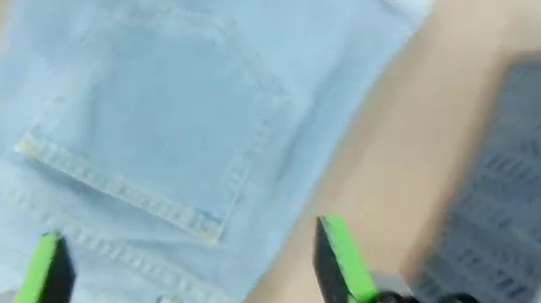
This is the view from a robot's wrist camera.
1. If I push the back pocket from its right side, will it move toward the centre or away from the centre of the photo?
away from the centre
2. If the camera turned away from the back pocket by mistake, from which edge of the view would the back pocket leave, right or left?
left
